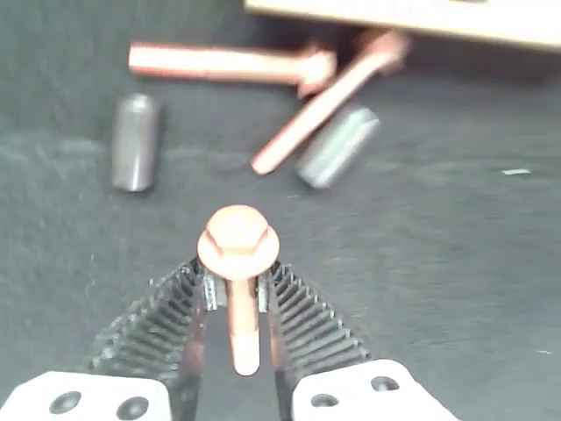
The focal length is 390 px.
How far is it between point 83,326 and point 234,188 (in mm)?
111

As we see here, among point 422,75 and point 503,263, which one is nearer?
point 422,75

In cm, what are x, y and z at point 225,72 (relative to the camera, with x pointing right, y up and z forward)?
(-2.1, 5.4, 15.5)

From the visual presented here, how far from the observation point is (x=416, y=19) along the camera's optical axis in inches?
5.32

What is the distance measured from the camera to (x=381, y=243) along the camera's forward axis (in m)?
0.20

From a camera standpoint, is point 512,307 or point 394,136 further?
point 512,307

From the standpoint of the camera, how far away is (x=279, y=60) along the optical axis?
153 millimetres

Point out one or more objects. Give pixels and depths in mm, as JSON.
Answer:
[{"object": "copper bolt", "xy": [237, 244], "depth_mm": 108}]

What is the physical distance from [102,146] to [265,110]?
0.237 feet

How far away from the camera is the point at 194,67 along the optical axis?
155 mm

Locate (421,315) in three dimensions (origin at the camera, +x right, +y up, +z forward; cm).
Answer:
(7.5, -5.6, 21.3)

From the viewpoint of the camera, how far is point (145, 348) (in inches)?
3.46

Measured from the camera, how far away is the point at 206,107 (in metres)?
0.17

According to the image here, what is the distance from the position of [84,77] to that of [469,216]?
0.18 m

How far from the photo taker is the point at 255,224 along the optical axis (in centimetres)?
11.2

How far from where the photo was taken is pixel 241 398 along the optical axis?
0.23 meters

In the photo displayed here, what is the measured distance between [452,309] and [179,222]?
5.88 inches

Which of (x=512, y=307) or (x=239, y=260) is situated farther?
(x=512, y=307)
